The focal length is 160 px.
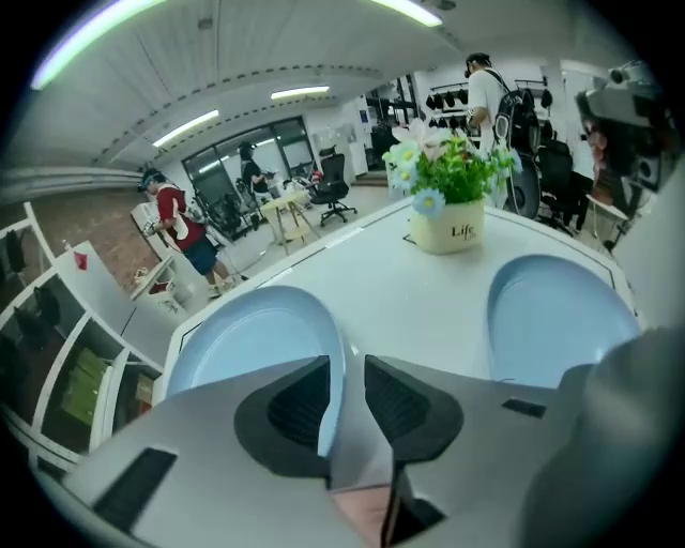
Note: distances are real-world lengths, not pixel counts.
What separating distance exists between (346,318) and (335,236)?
23.0 cm

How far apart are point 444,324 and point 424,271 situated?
9.0 cm

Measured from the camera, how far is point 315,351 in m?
0.177

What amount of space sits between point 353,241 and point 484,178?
0.252m

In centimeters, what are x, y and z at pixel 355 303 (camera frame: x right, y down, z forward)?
(1.1, 3.8, 21.5)

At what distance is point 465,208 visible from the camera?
186mm

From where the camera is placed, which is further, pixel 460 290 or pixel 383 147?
pixel 383 147

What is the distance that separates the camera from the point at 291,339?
198 mm

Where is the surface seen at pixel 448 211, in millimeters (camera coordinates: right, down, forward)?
(139, -88, 194)

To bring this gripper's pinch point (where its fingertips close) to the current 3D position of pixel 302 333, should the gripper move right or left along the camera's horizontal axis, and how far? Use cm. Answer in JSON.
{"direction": "left", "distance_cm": 6.7}

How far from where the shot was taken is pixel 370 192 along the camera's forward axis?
3.728 meters

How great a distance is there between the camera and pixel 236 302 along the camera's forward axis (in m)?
0.241

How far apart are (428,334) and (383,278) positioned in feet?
0.339

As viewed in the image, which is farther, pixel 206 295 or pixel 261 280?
pixel 206 295

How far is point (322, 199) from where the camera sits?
98.54 inches

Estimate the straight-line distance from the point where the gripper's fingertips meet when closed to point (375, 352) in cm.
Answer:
6.1

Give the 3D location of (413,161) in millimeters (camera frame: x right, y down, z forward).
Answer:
(81, -140, 167)

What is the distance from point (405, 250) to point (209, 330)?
0.369 meters

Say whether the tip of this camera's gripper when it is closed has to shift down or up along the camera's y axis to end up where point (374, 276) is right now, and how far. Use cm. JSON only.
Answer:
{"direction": "up", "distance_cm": 5.1}

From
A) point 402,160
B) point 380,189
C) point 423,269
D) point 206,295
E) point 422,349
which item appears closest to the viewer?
point 422,349

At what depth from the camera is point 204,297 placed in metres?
2.011

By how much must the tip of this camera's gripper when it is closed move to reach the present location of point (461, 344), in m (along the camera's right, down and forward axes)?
(0.109, 0.017, 0.029)

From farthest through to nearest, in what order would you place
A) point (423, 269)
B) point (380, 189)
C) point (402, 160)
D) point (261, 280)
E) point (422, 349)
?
point (380, 189), point (261, 280), point (423, 269), point (402, 160), point (422, 349)

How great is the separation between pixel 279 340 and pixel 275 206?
1.697 metres

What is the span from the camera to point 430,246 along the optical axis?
242mm

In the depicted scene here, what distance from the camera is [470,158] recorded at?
15.4 centimetres

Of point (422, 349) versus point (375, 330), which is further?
point (375, 330)
